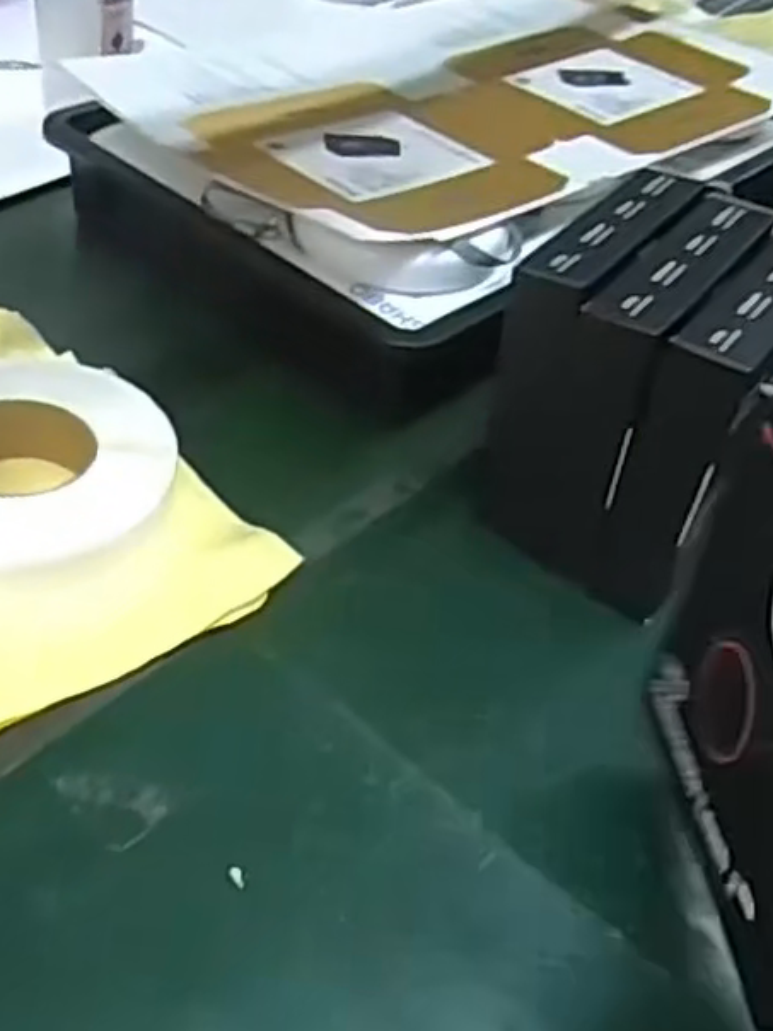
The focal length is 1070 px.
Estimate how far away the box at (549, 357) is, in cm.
57.2
